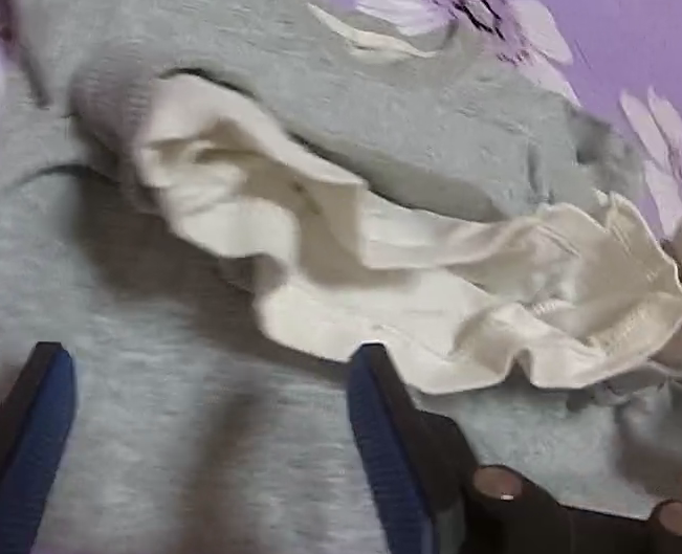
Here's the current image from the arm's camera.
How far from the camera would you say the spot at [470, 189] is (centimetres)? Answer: 28.2 cm
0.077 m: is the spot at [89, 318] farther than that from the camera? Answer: yes
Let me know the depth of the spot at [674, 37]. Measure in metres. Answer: 0.699 m
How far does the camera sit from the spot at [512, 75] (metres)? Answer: 0.391 m
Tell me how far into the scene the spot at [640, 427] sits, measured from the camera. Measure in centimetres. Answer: 28.2 cm
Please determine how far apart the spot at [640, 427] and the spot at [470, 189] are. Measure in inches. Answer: 5.6 in
